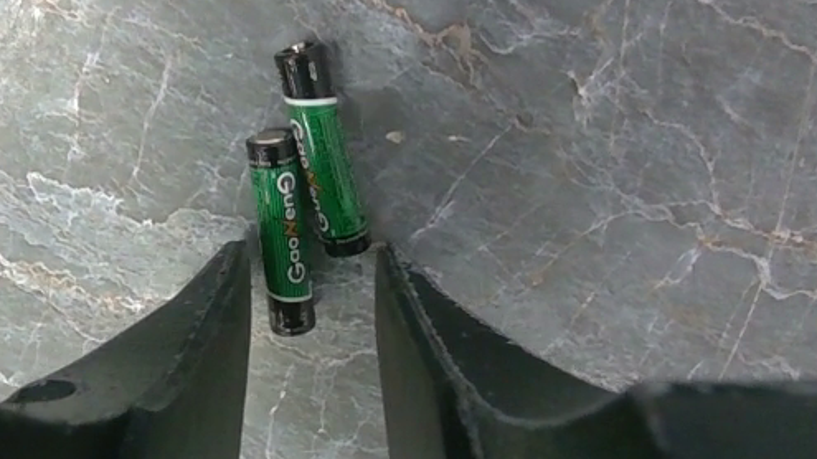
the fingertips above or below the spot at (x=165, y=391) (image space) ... Above.
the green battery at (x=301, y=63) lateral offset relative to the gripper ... Left: 0.2 centimeters.
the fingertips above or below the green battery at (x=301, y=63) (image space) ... Below.
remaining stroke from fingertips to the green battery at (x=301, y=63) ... 2.0 centimeters.
